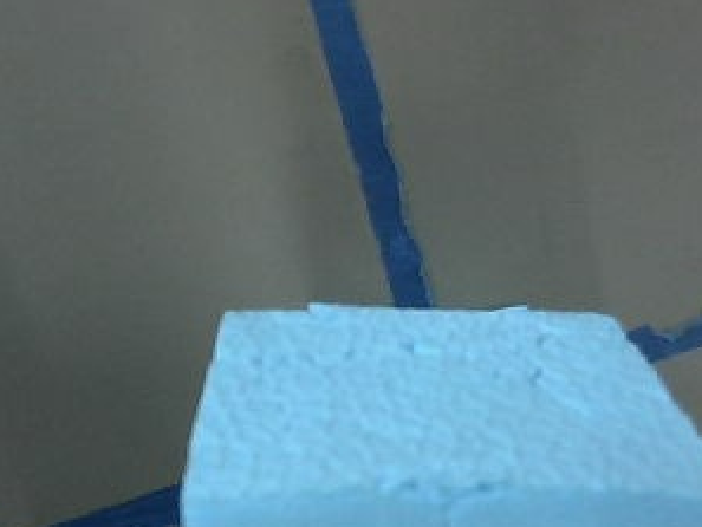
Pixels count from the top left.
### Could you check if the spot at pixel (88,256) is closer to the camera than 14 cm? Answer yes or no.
No.

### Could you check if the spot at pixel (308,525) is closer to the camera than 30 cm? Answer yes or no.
Yes.

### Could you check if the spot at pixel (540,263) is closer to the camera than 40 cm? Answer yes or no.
Yes.

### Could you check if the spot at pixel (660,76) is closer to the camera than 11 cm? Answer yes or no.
No.

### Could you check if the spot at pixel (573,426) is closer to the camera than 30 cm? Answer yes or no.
Yes.

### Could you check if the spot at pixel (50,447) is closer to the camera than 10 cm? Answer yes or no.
No.

